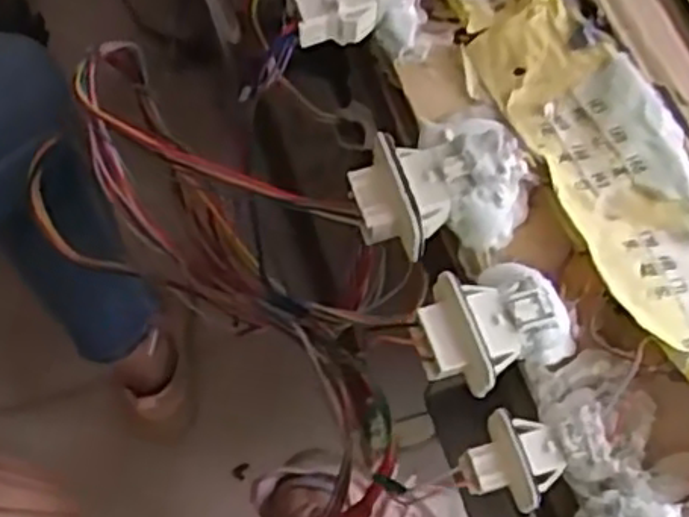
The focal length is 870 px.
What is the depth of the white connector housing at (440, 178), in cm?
31.2
